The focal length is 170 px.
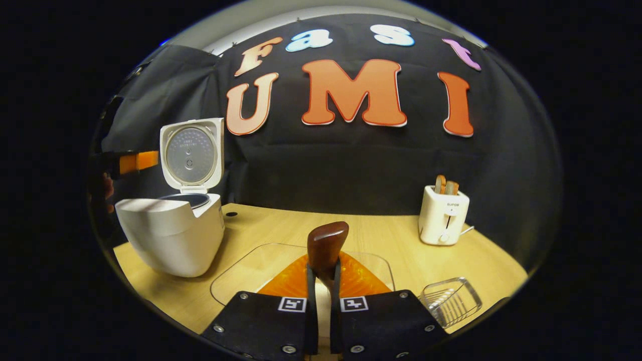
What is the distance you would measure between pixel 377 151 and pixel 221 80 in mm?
890

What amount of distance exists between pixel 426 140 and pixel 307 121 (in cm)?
42.2

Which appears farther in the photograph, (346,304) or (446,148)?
(446,148)

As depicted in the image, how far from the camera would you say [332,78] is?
442mm

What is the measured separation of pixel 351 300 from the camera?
0.206ft

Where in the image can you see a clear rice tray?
(235, 273)

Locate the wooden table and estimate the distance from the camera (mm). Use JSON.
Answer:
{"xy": [391, 240], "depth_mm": 417}

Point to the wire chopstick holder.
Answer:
[450,301]

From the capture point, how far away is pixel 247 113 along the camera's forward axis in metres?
0.57

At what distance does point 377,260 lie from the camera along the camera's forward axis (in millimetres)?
331

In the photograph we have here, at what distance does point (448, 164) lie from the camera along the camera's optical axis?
453 millimetres

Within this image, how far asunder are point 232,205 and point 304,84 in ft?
2.36

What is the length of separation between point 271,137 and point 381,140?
402mm

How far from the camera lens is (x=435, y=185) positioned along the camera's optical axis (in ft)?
1.62

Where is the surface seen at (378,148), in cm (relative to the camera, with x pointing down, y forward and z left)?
(-13.6, 49.9, -18.7)

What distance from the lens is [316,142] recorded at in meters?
0.54

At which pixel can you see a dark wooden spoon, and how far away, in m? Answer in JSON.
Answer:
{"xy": [327, 241], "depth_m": 0.097}

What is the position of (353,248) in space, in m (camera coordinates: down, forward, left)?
(0.194, 0.396, -0.084)

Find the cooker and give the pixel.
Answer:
[170, 235]

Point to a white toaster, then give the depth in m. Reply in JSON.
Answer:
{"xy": [444, 213], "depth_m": 0.323}

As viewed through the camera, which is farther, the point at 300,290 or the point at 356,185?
the point at 356,185

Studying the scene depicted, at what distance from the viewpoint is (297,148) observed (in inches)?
22.12

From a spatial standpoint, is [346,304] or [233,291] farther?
[233,291]
